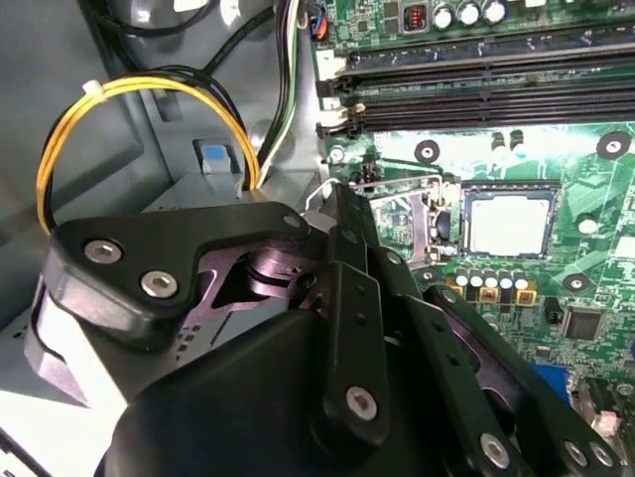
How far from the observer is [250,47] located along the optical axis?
190mm

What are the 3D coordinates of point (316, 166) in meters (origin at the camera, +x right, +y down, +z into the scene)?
(0.000, -0.039, 0.218)

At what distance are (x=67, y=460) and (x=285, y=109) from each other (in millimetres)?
165

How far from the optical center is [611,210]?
0.581 feet

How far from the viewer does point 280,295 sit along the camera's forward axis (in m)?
0.114

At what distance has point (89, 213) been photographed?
7.88 inches

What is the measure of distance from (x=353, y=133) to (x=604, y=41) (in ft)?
0.305

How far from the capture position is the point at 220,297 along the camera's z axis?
0.105 metres

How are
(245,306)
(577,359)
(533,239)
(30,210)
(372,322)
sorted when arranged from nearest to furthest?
(372,322) < (245,306) < (30,210) < (533,239) < (577,359)

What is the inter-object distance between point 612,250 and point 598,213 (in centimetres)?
2.3

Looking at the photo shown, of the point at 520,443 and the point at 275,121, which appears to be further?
the point at 275,121

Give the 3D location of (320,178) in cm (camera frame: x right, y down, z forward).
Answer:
(0.2, -3.2, 22.1)

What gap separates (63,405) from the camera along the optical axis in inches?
4.35

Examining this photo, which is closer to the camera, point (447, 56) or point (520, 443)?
point (520, 443)

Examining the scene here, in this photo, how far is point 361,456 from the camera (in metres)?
0.061

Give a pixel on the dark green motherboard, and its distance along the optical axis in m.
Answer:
(595, 273), 0.197 m

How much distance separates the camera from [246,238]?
9.8cm

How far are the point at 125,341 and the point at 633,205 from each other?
0.678 ft
